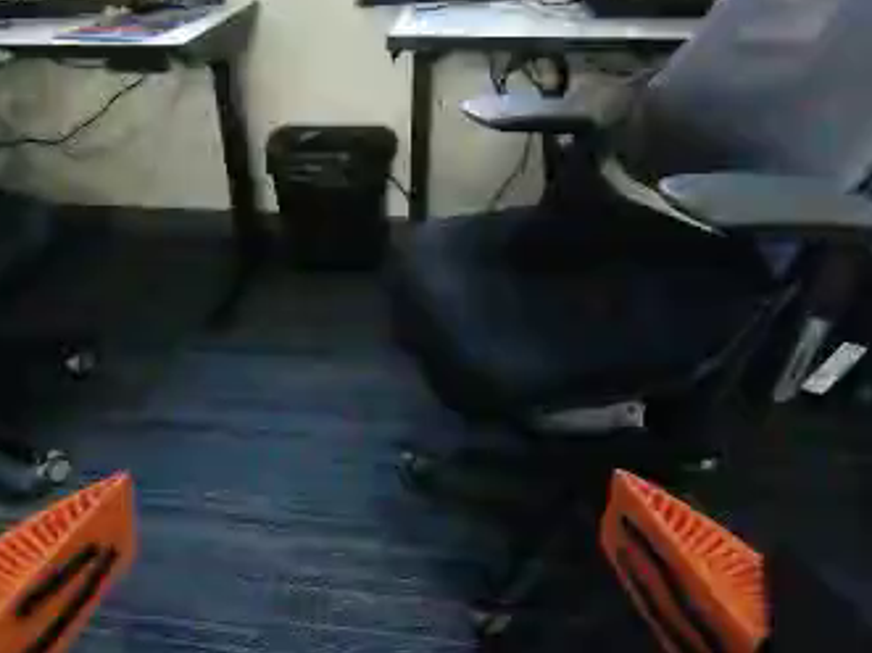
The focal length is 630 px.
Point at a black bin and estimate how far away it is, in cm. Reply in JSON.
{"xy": [327, 175], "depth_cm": 178.7}
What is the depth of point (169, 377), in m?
1.589
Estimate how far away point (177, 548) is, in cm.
117.9
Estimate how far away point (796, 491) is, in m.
1.257
